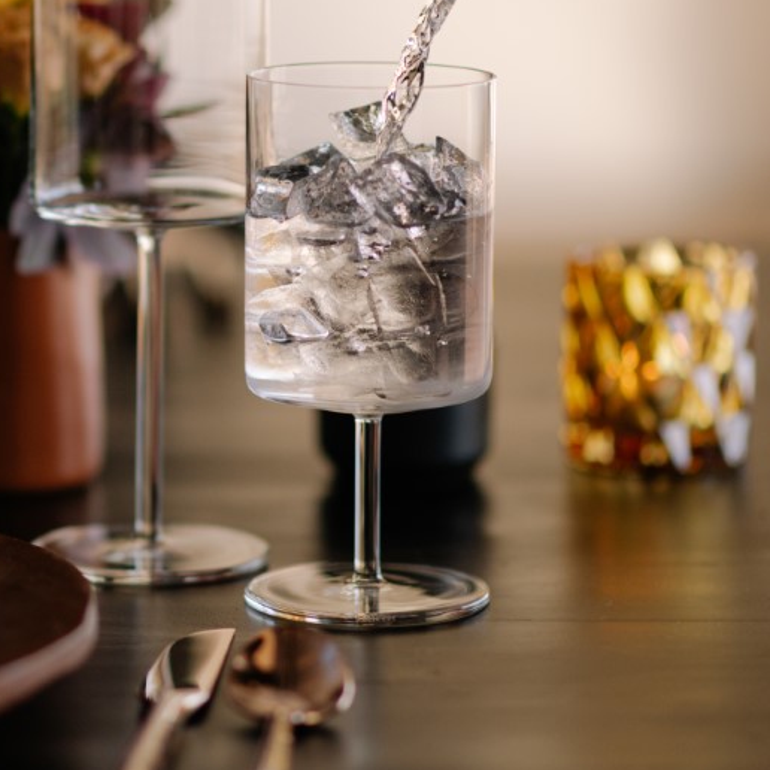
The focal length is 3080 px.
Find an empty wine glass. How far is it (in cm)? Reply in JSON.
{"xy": [145, 146], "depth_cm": 102.5}
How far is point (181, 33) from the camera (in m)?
1.030
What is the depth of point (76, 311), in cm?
115.4
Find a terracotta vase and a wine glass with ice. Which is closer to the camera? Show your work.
Terracotta vase: at (6, 367), depth ≈ 114.3 cm
Wine glass with ice: at (369, 294), depth ≈ 94.4 cm
Comparison: 94.4 < 114.3
Answer: wine glass with ice
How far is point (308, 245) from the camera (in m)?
0.950
